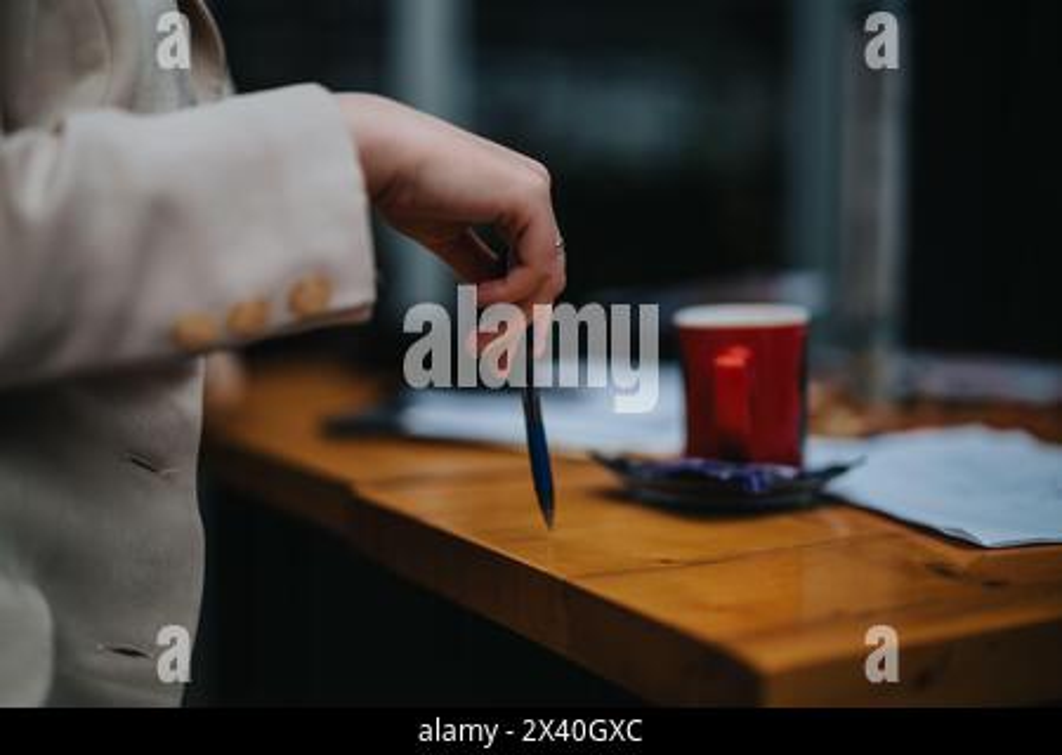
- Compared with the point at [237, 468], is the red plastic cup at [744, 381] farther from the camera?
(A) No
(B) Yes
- (A) No
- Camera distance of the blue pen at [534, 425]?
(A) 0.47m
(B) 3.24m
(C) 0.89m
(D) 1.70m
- (C) 0.89m
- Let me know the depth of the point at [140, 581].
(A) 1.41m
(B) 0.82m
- (B) 0.82m
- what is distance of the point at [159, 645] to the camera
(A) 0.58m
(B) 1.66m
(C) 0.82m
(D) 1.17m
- (C) 0.82m
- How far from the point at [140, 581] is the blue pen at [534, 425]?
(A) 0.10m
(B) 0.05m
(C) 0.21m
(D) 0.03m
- (C) 0.21m
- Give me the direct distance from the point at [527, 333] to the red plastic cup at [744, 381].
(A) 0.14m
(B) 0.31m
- (A) 0.14m
